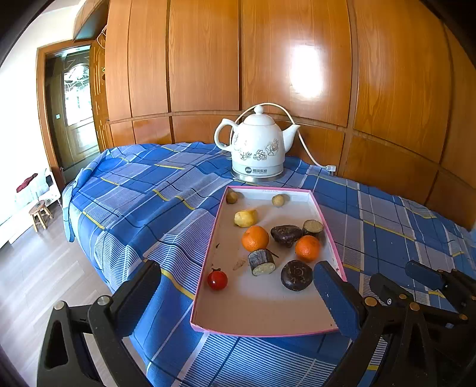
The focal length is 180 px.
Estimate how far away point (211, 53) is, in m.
0.52
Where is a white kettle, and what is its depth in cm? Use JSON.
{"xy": [258, 147], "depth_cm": 43.7}
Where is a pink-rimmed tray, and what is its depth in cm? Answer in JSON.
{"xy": [256, 307], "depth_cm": 20.7}
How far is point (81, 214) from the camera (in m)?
0.38
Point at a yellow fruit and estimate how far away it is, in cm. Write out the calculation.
Position in the image: (247, 218)
Edges: (233, 220), (257, 216)
Size in pixels = sqrt((257 - 233)^2 + (220 - 216)^2) = 24 px
Real size ≈ 4.3 cm
Distance = focal length * real size / size in pixels = 180 * 4.3 / 24 = 32.2 cm
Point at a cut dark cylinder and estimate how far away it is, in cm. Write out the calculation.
Position in the image: (261, 262)
Edges: (249, 265), (272, 259)
Size in pixels = sqrt((272 - 249)^2 + (265 - 259)^2) = 24 px
Real size ≈ 3.2 cm
Distance = focal length * real size / size in pixels = 180 * 3.2 / 24 = 24.0 cm
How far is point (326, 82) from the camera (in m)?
0.42
